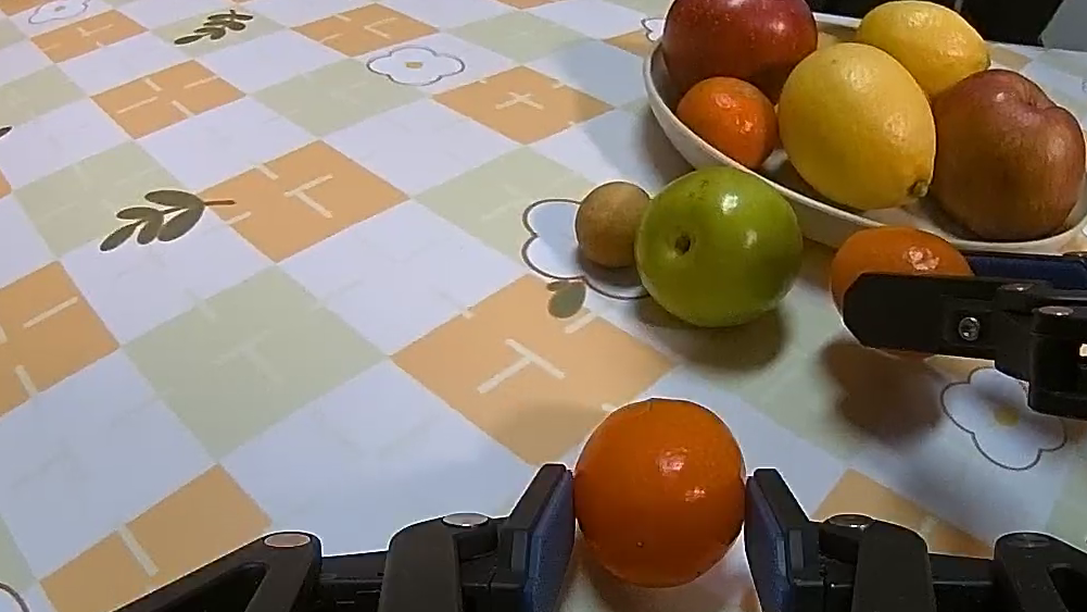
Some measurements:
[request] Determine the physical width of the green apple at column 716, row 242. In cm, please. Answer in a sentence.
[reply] The real width of the green apple at column 716, row 242 is roughly 4.5 centimeters.
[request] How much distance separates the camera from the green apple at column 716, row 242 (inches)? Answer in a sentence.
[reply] In camera coordinates, the green apple at column 716, row 242 has a depth of 8.2 inches.
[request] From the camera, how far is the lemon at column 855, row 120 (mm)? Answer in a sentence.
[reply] In this image, the depth of the lemon at column 855, row 120 is roughly 262 millimeters.
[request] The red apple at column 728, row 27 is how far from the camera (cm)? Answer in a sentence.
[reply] The red apple at column 728, row 27 lies at roughly 29.4 centimeters from the camera.
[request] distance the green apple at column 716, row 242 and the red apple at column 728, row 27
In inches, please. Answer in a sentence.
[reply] The distance of the green apple at column 716, row 242 from the red apple at column 728, row 27 is about 4.8 inches.
